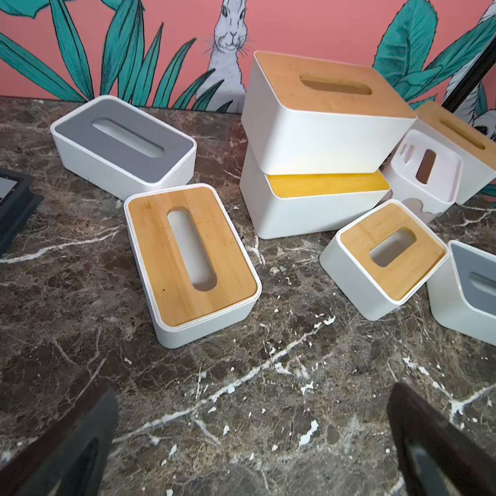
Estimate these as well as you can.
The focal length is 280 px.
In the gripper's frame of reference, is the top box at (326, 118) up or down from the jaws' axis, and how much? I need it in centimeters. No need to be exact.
up: 6 cm
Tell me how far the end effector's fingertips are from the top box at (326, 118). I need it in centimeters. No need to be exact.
30 cm
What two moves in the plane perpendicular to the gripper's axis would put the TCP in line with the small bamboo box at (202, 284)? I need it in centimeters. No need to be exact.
left: 5 cm / down: 10 cm
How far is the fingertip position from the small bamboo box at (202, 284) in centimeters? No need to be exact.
23 cm
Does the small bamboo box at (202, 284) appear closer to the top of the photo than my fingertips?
yes
